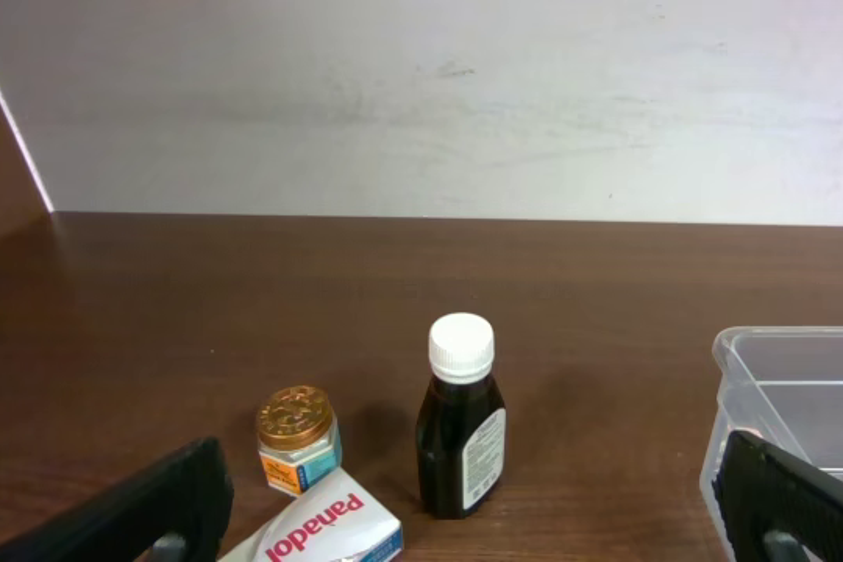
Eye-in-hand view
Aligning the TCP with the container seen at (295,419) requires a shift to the left.
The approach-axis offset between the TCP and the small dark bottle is 0.114 meters.
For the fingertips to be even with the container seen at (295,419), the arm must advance 0.133 meters.
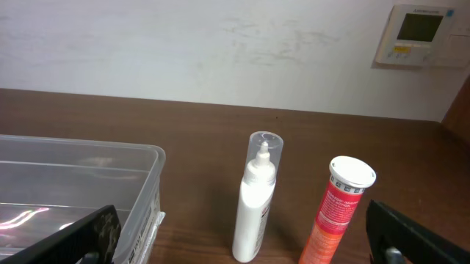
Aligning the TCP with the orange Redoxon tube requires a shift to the right.
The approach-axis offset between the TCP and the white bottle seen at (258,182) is 0.104 meters.
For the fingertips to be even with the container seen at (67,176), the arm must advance 0.156 meters.
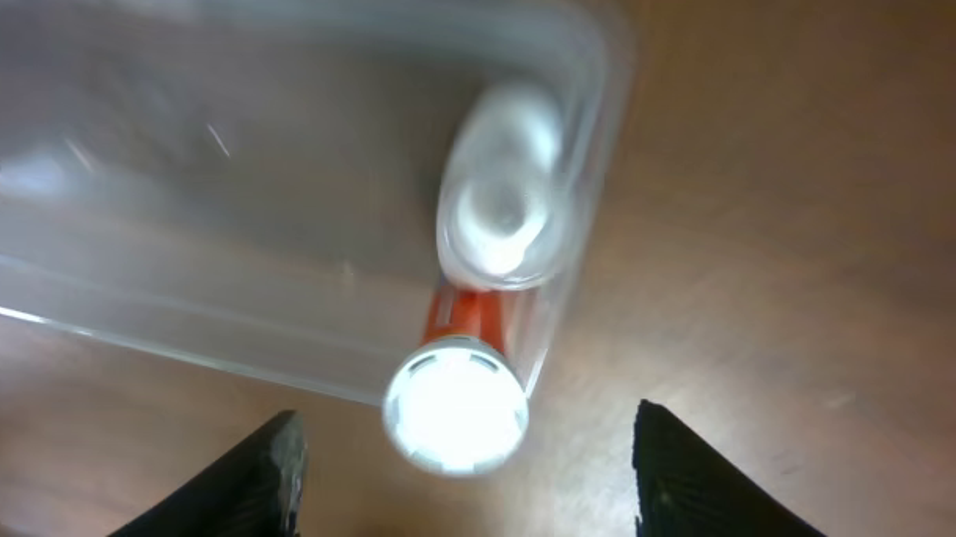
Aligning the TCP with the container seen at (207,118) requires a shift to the left.
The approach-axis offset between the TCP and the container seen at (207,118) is 0.195 meters.
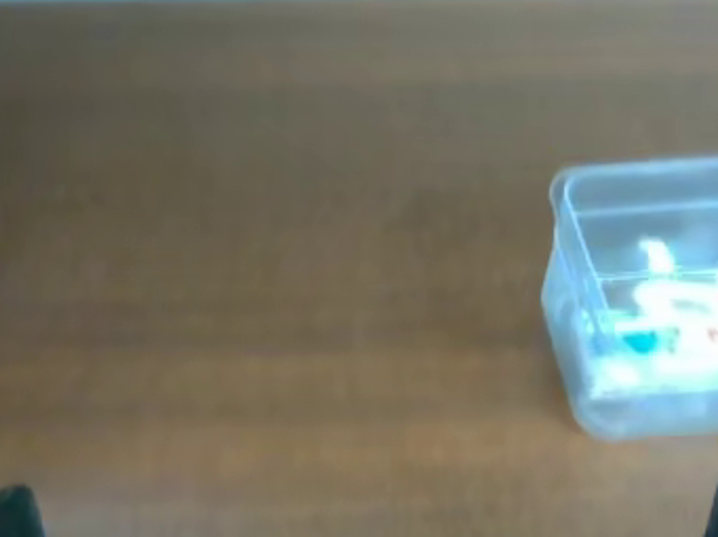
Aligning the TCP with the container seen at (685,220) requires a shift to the right.
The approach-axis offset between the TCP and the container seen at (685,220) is 0.319 meters.
